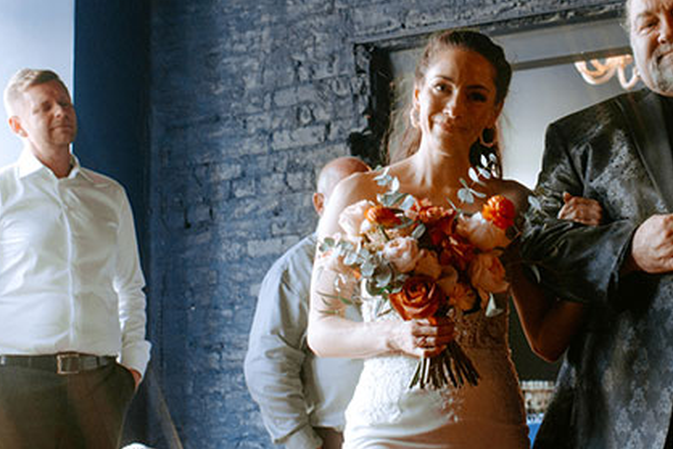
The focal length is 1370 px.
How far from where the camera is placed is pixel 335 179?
4.36 meters

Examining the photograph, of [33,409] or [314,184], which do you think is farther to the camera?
[314,184]

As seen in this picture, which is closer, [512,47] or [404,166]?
[404,166]

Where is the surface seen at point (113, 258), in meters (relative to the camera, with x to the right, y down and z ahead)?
(-0.75, 0.11, 4.74)

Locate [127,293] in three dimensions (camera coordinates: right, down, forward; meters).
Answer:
(-0.70, 0.23, 4.75)

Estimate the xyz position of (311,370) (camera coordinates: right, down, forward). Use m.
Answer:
(-0.07, 0.42, 3.98)

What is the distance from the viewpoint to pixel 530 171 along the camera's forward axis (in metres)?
9.81

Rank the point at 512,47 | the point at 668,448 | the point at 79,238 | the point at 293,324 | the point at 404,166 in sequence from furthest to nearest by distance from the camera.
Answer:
the point at 512,47
the point at 79,238
the point at 293,324
the point at 404,166
the point at 668,448

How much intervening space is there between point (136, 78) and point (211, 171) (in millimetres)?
583

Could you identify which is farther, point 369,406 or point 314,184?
point 314,184

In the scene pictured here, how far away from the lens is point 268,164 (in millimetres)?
5852

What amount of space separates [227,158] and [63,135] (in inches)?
55.9

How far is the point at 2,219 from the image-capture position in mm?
4575

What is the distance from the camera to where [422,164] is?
9.32 ft

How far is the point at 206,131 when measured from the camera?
6028 mm

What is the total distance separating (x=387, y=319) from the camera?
270cm

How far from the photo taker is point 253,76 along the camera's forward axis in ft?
19.5

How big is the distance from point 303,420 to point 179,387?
209 cm

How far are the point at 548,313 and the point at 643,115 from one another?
442 millimetres

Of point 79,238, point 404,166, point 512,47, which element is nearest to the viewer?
point 404,166

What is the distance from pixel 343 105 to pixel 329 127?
0.11 m

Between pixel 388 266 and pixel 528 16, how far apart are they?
9.79 ft

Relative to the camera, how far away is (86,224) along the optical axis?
15.3 feet
